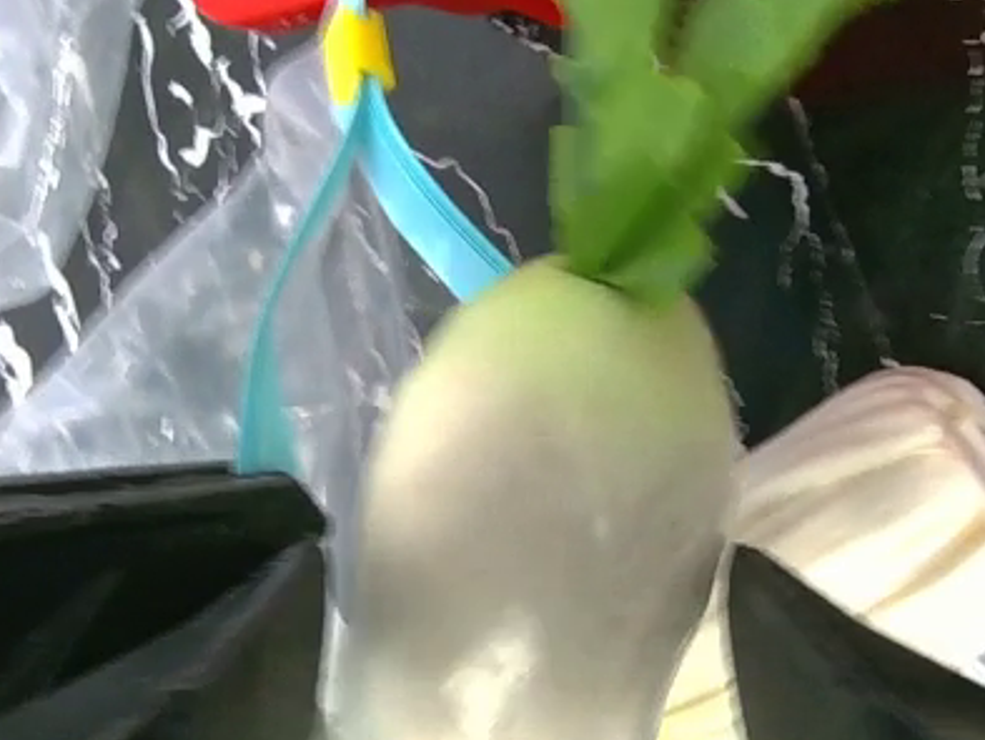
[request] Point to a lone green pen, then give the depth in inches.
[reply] no lone green pen visible
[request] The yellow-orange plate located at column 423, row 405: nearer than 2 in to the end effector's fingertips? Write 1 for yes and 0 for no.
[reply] no yellow-orange plate in view
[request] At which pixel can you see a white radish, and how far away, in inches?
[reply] column 517, row 613, 5 in
